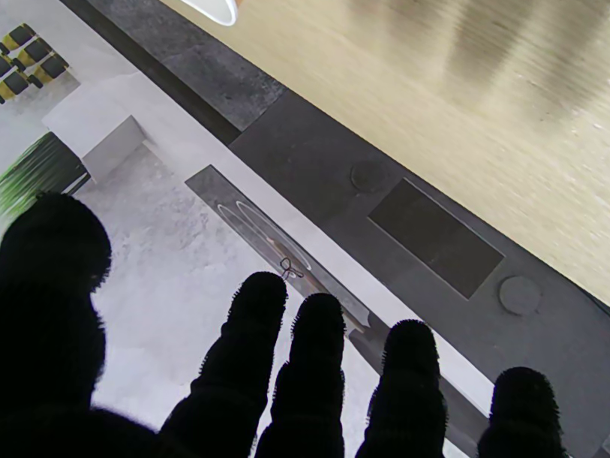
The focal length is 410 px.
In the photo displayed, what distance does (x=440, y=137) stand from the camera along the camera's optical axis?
0.296 meters

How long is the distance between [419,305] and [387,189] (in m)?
0.120

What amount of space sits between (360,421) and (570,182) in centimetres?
26.8

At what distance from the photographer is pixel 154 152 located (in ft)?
1.501

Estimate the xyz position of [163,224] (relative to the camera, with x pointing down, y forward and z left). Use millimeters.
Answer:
(-5, 434, 156)

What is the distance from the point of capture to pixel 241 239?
0.427 metres

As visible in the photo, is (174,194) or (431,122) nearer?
(431,122)

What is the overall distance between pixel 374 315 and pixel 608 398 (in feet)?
0.680

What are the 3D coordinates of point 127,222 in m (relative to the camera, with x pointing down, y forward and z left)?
(-0.007, 0.436, 0.197)

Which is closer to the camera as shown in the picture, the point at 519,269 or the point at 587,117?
the point at 587,117

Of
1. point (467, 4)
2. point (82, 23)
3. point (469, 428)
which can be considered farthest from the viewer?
point (82, 23)

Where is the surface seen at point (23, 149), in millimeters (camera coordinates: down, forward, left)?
(-96, 459, 341)

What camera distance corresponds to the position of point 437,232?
420 millimetres

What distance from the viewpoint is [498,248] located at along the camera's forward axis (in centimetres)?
41.3

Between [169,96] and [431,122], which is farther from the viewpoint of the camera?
[169,96]

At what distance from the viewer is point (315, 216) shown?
16.96 inches

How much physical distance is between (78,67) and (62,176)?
0.485 ft

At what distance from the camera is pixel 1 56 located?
0.490 meters

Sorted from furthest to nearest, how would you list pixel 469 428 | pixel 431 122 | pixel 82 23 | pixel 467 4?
pixel 82 23 > pixel 469 428 > pixel 431 122 > pixel 467 4

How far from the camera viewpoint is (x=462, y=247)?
1.359 ft

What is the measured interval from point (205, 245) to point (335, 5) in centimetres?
26.7

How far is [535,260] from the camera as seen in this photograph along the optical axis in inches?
15.93

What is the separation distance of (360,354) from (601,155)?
0.258m
